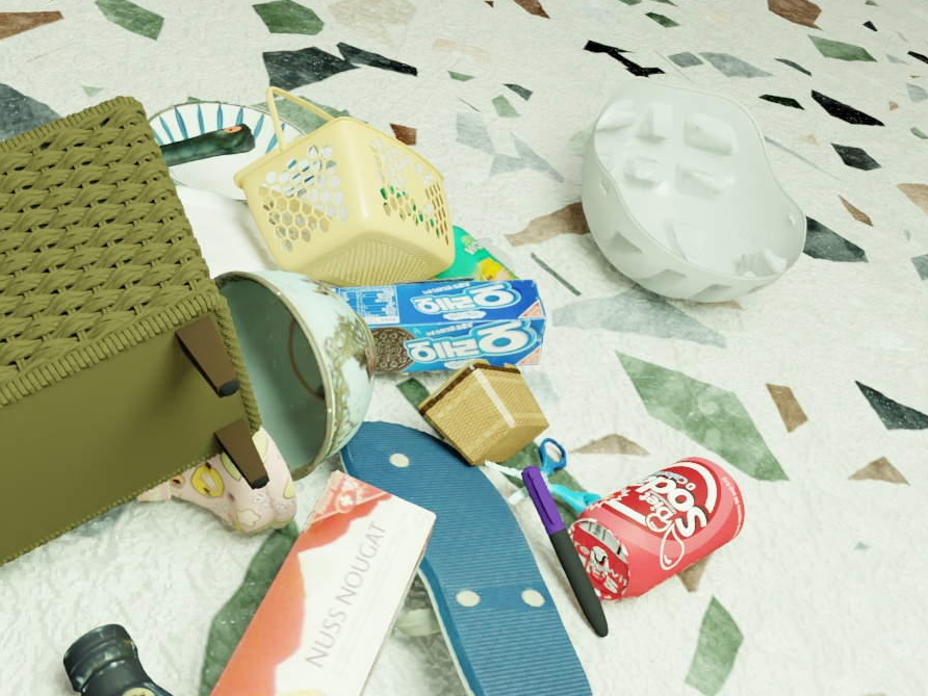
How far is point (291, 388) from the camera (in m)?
0.68
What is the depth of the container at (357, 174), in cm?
85.8
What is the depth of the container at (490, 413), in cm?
77.0
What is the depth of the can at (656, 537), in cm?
74.0
